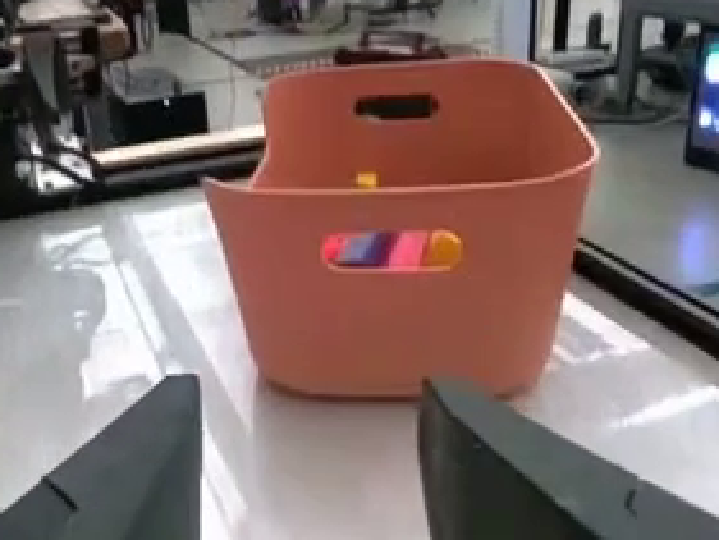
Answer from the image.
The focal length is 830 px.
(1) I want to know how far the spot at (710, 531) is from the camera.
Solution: 2.8 inches.
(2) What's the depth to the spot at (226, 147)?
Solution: 32.1 inches.
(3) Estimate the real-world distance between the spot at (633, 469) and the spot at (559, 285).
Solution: 3.4 inches.
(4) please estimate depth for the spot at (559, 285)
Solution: 15.9 inches.
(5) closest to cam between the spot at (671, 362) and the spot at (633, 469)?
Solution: The spot at (633, 469).
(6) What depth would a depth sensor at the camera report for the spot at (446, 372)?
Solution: 16.3 inches.
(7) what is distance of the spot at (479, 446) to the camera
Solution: 3.5 inches.
